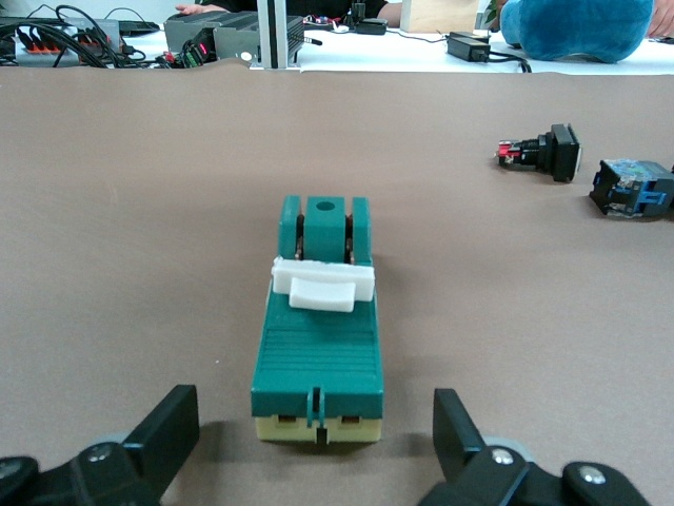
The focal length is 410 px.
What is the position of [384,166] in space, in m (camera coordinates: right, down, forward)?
(0.038, -0.078, 0.350)

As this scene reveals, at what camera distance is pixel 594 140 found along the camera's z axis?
417 mm

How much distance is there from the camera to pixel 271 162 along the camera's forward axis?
1.153ft

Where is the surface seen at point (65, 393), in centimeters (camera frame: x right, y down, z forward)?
(-10.9, 5.4, 16.1)

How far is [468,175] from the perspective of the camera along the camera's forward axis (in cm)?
34.0

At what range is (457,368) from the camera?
0.577 ft

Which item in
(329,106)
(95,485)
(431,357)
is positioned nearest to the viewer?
(95,485)

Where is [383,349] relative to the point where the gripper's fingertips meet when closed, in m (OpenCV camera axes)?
(0.030, -0.021, 0.020)

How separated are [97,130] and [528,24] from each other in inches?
30.76

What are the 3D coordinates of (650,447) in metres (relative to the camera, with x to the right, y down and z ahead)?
(0.113, 0.069, 0.148)

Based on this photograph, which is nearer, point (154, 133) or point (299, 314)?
point (299, 314)

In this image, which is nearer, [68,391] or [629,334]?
[68,391]

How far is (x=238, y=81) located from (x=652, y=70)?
29.24 inches

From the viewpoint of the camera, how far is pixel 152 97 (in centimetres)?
50.8

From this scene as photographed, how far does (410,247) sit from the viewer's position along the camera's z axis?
251 mm

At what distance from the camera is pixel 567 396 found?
0.542 ft

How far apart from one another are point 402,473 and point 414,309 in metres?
0.084

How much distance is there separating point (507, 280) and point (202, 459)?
174 mm

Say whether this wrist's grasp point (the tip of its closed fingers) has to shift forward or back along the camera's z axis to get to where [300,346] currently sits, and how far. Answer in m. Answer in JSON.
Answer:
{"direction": "back", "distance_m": 0.020}

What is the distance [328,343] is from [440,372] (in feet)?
0.189

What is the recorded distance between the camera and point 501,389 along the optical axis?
16.7 centimetres

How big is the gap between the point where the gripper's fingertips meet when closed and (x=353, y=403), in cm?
3.9

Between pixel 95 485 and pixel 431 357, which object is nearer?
pixel 95 485

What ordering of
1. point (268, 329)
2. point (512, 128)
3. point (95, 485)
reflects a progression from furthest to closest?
1. point (512, 128)
2. point (268, 329)
3. point (95, 485)

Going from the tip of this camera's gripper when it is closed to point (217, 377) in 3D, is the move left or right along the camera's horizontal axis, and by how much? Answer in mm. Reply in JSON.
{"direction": "left", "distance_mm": 41}

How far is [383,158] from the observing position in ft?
1.193

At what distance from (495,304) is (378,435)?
0.335ft
